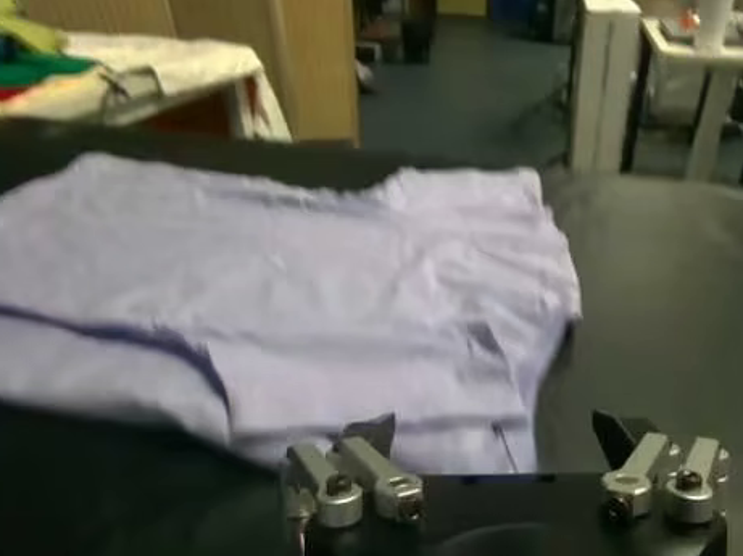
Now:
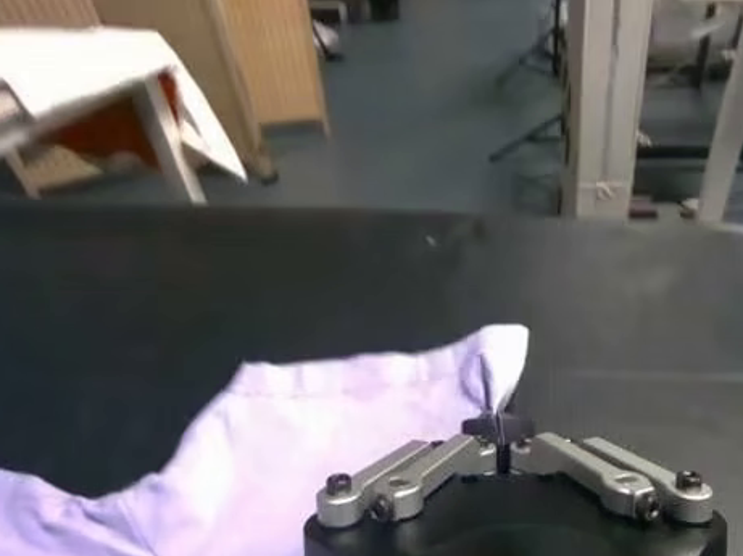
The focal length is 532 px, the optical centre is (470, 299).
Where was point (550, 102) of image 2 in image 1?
[558, 143]
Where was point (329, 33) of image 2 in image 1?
[365, 70]
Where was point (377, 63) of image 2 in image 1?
[406, 100]
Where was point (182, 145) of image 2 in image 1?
[255, 136]
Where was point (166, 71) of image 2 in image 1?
[252, 76]
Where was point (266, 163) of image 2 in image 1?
hidden
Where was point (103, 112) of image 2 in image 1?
[196, 104]
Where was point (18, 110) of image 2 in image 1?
[156, 89]
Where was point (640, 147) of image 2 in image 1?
hidden
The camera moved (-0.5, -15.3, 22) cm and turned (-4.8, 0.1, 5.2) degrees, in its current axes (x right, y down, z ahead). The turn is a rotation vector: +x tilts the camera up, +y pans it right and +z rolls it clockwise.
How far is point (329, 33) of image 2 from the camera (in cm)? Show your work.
Match in image 1: (365, 70)
Lens distortion: small
Without the rotation = (365, 70) rotated by (4.8, -0.1, -5.2) degrees = (337, 26)
Shift in x = 337 - 329 = 8 px, too small to triangulate
Estimated depth: about 380.8 cm
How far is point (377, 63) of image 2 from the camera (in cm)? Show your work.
Match in image 1: (406, 100)
Lens distortion: small
Without the rotation = (406, 100) rotated by (4.8, -0.1, -5.2) degrees = (382, 54)
Shift in y = 54 - 63 = -9 px, too small to triangulate
Estimated depth: about 346.4 cm
